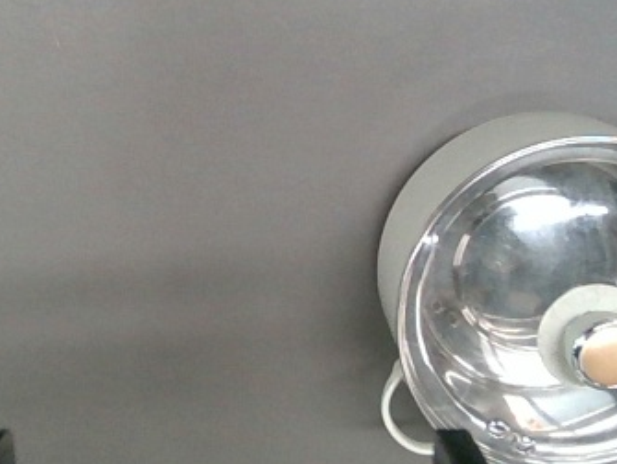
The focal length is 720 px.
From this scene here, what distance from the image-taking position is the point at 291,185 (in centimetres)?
59.7

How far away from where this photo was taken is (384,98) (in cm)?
57.8

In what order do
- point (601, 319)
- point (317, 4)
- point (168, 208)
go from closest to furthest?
point (601, 319) < point (317, 4) < point (168, 208)

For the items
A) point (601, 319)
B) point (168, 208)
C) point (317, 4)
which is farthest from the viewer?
point (168, 208)

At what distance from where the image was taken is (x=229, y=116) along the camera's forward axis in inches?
22.88

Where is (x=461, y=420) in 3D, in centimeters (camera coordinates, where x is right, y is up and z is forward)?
(10.4, -12.9, 50.4)

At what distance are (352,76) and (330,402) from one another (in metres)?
0.29

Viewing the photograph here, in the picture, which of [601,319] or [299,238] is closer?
[601,319]

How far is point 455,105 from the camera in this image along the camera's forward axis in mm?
581

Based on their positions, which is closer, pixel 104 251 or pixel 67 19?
pixel 67 19

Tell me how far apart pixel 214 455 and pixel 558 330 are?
13.84 inches

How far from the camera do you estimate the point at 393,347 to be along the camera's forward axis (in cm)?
63.5

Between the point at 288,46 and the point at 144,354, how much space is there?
29.8 centimetres

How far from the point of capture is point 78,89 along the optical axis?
57.4cm

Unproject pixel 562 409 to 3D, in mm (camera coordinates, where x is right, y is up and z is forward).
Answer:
(185, -130, 540)

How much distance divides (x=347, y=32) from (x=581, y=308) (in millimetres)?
272

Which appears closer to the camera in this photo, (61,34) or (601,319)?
(601,319)

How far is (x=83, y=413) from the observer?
0.65 metres

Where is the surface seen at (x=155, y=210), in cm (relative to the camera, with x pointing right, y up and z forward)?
(-13.1, 1.8, 60.1)

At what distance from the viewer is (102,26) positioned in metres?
0.56

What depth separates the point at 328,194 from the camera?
599 mm

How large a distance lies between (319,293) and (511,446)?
0.20 m

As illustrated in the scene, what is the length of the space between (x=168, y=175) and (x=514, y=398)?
323 mm
